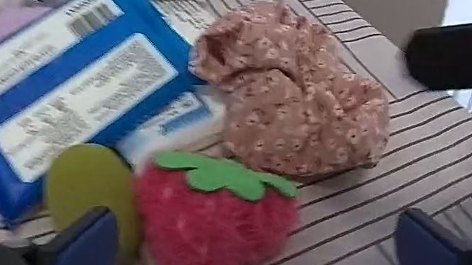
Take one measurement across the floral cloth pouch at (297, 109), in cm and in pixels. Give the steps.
Physical span ≈ 9.1 cm
Edges: (215, 22), (351, 167)
Span in pixels = √((351 - 215)² + (167 - 22)²) = 199 px
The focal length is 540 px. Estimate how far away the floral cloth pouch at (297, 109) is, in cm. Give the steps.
Depth = focal length · physical span / span in pixels = 540 · 9.1 / 199 = 24.7 cm
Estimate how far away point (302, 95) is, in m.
0.249
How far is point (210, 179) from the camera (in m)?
0.209
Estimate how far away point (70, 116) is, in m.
0.239
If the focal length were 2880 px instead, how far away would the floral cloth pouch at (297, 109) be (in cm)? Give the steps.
Depth = focal length · physical span / span in pixels = 2880 · 9.1 / 199 = 131.7 cm
